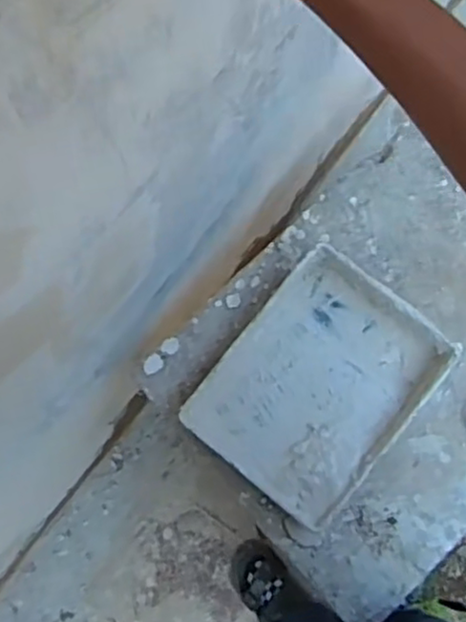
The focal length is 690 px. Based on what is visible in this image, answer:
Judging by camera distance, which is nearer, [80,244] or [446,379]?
[80,244]

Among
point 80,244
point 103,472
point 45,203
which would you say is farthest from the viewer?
point 103,472

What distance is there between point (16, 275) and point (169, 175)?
0.246m

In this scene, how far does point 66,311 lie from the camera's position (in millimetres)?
840

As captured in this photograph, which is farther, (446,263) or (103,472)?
(103,472)

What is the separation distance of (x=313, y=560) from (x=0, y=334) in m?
0.616

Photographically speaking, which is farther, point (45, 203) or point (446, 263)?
point (446, 263)

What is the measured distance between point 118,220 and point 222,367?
1.186 feet

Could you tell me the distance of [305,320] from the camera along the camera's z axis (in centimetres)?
110.0

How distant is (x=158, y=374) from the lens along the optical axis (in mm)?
1109

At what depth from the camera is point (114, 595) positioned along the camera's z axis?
1.570 metres

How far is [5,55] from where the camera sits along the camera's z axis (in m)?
0.478

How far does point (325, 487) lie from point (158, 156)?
1.853 feet

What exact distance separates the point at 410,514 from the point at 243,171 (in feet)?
1.995

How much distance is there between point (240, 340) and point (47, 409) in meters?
0.308

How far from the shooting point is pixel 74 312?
2.842 feet

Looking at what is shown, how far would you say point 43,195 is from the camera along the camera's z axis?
0.636 meters

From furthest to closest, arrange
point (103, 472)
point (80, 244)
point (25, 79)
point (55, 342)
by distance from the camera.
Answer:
point (103, 472), point (55, 342), point (80, 244), point (25, 79)

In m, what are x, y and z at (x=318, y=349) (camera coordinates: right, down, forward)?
(0.137, 0.061, 1.095)

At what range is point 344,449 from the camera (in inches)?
41.63

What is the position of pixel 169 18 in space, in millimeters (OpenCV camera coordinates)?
(-59, -270, 633)

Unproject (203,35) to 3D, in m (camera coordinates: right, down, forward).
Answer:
(-0.030, -0.283, 0.704)

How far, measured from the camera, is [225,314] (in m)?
1.119
